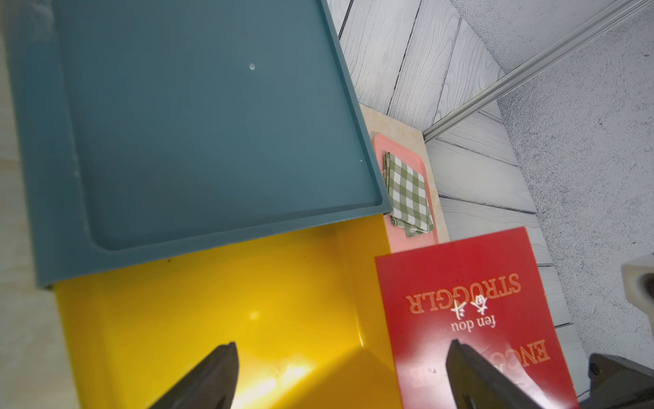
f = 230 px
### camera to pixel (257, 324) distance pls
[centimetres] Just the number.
17.7

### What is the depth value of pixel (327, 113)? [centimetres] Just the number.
18.5

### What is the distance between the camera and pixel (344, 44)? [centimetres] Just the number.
50.9

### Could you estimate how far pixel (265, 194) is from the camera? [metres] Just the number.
0.133

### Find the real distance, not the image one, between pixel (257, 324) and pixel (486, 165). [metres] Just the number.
0.750

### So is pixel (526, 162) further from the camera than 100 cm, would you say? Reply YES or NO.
NO

